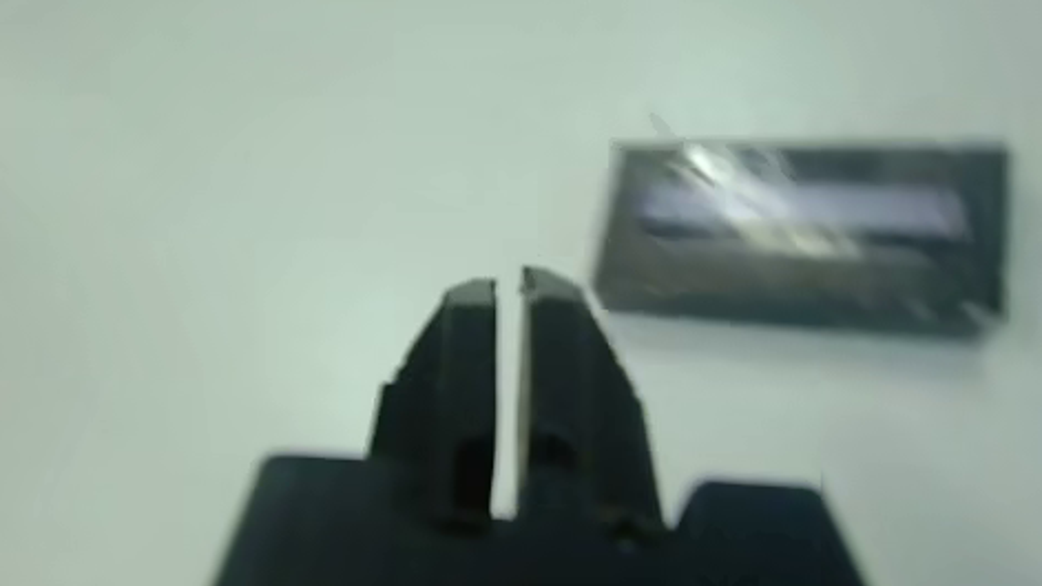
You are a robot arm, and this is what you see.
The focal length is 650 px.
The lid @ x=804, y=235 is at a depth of 19.3 centimetres.
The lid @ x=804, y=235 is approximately 5.5 centimetres in width.
